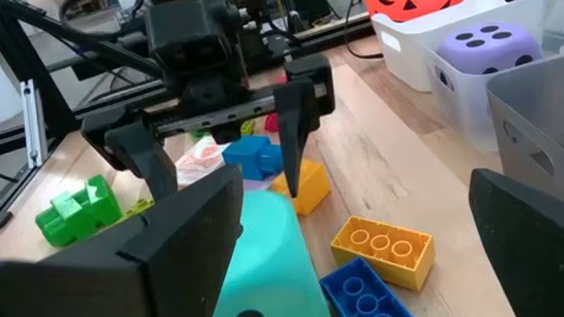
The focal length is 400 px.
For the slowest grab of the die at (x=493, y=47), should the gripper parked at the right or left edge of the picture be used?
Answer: Left.
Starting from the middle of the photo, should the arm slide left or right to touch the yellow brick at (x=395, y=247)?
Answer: Right.
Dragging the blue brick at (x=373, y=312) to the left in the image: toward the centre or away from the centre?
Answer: Toward the centre.
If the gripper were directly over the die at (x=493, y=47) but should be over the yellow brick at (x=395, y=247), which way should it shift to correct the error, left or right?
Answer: Left.
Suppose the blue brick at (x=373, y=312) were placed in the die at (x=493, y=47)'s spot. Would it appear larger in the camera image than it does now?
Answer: No.
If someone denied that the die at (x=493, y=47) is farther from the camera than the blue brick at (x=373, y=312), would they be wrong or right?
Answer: Wrong.
